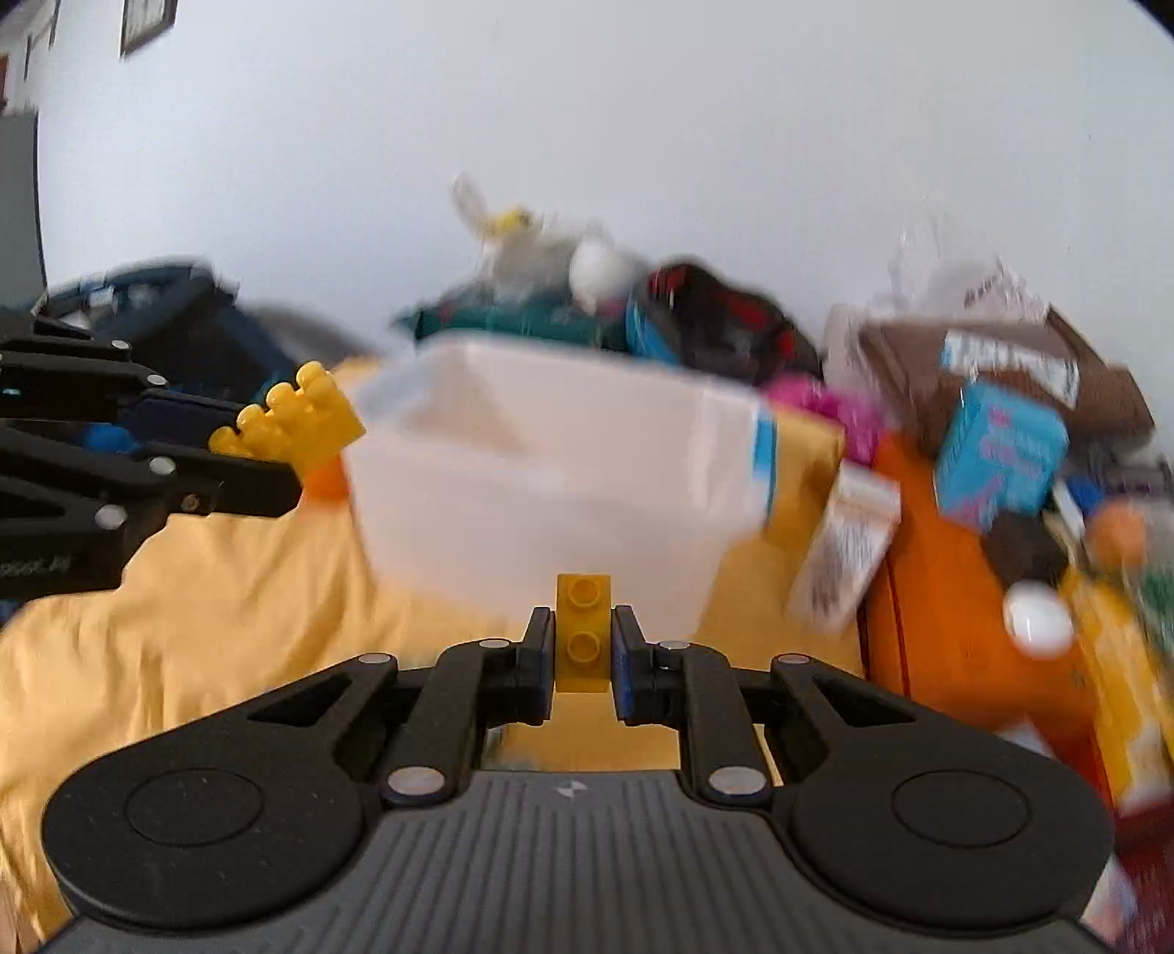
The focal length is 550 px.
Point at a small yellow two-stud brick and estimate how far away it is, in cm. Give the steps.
Position in the image: (582, 630)
Opposite edges: (583, 574), (583, 693)
Span in the image = 693 - 574 = 119 px
Physical span ≈ 3.0 cm
Distance = focal length × physical span / span in the image = 550 × 3.0 / 119 = 13.9 cm
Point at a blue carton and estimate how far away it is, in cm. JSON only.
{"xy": [998, 456], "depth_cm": 30.6}
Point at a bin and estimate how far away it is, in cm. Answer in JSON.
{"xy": [543, 478], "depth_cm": 26.6}
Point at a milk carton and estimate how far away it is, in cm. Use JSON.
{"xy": [843, 557], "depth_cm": 34.6}
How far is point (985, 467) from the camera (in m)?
0.32
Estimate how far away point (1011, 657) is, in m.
0.23
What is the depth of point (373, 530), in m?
0.36
